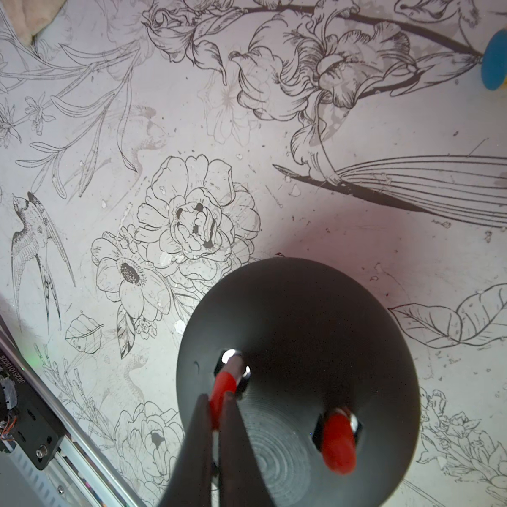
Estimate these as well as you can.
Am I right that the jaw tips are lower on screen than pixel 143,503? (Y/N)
N.

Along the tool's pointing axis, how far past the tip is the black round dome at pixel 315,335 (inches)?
0.8 in.

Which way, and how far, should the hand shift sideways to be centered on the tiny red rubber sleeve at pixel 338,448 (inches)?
Right 1.5 in.

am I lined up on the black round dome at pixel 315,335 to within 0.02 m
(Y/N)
N.

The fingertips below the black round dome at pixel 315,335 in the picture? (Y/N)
Y.

